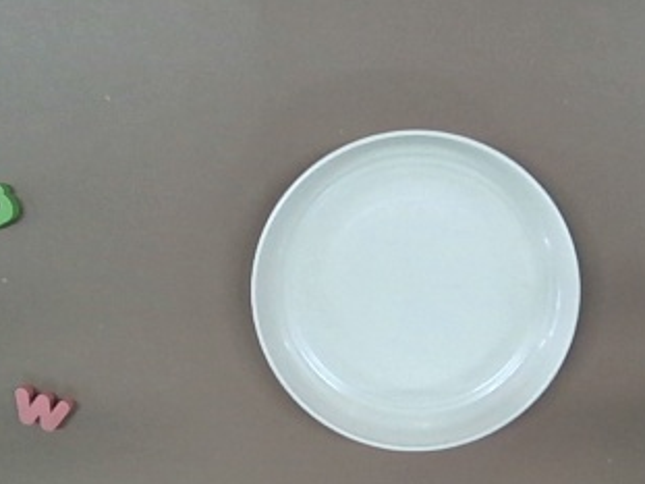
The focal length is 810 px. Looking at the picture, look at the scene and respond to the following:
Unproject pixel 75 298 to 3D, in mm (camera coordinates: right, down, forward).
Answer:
(-156, 37, 530)

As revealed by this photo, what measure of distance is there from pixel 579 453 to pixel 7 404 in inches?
15.03

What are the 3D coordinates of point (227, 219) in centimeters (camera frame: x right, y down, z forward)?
(-5.8, -1.3, 51.1)

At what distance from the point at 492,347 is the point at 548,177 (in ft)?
0.366

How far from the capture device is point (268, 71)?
0.493 meters

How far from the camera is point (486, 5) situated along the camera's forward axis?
1.551 feet

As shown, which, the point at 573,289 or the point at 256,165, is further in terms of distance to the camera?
the point at 256,165

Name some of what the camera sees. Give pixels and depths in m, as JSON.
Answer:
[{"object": "beige plate", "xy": [415, 291], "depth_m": 0.500}]

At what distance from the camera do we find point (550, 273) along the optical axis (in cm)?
47.8

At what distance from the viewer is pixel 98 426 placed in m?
0.543

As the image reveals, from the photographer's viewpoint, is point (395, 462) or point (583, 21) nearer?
point (583, 21)

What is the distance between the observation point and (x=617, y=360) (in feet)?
1.626

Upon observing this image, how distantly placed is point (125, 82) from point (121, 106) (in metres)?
0.015

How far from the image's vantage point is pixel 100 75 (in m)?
0.505

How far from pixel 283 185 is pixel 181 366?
0.447 ft

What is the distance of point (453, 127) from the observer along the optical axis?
486 millimetres

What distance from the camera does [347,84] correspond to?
1.605 ft
